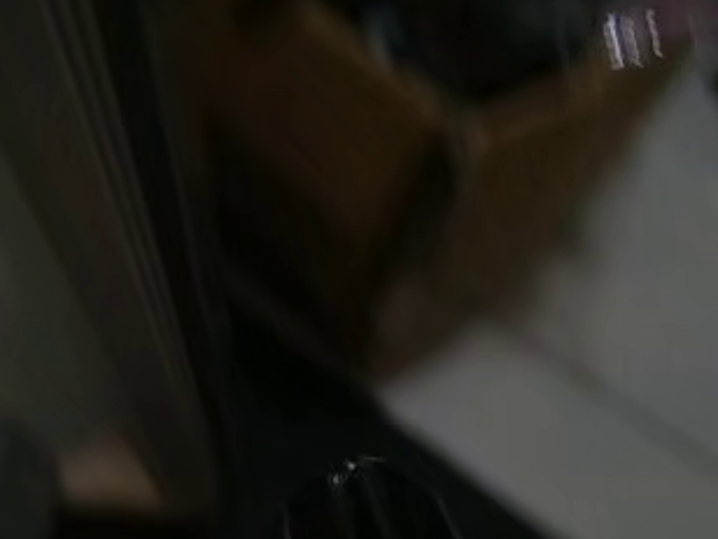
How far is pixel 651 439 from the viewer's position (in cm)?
74.5

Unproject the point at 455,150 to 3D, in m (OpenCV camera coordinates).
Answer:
(0.043, -0.053, 0.431)

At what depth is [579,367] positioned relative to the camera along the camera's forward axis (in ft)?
2.520

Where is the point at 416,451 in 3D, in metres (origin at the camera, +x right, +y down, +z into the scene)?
(0.042, 0.137, 0.710)

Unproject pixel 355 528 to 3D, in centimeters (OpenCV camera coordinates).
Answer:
(0.0, 2.6, 9.3)

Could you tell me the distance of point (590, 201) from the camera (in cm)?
83.9

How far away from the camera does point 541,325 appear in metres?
0.782

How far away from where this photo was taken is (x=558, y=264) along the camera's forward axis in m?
0.813

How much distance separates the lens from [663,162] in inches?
34.36

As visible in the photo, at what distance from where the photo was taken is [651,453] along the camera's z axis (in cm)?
73.8

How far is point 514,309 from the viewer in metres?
0.786

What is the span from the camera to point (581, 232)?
2.730 ft
